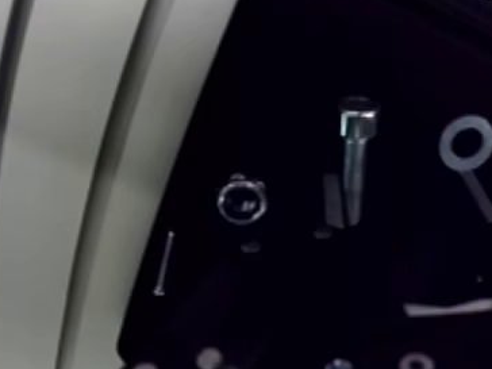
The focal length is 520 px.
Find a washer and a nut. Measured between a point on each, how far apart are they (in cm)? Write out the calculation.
Washer: pixel (466, 143), depth ≈ 19.3 cm
Nut: pixel (239, 203), depth ≈ 19.0 cm
Gap in the image plane ≈ 8.9 cm
Depth gap = 19.3 - 19.0 = 0.3 cm
Total distance = √(gap in the image plane² + depth gap²) = √(8.9² + 0.3²) = 8.9 cm
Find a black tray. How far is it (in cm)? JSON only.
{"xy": [306, 35], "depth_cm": 16.8}
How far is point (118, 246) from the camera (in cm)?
20.9
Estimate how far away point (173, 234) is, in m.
0.198
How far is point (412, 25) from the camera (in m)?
0.170
